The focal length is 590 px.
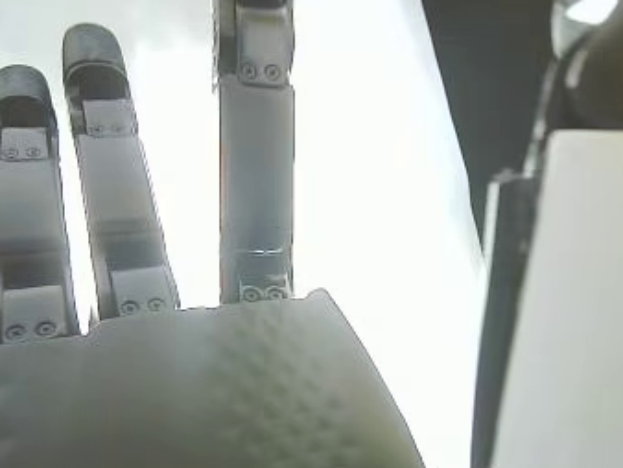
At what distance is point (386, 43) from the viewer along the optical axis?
1.677 feet

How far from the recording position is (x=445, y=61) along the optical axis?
0.57 m

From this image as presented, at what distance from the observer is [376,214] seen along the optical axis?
1.621ft

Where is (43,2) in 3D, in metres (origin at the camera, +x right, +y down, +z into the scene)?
(-0.156, -0.135, 0.341)

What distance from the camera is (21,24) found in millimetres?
333

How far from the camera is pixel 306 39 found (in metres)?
0.46

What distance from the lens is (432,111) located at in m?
0.54

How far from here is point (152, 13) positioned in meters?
0.38

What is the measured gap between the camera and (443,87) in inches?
21.89

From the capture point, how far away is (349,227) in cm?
47.5
